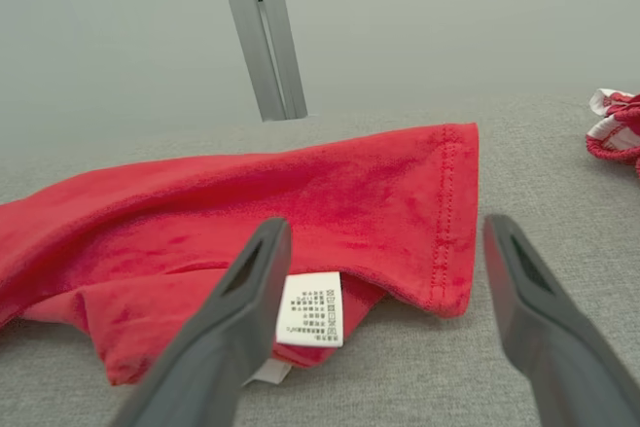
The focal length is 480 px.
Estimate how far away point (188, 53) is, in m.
0.712
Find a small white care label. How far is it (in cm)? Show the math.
Position in the image: (310, 314)
Edges: (309, 273), (309, 345)
Size in the image = 345 - 273 = 72 px
Physical size ≈ 2.9 cm
Distance from the camera = focal length * physical size / size in the image = 480 * 2.9 / 72 = 19.3 cm
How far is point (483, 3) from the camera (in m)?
0.669
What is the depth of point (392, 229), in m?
0.224
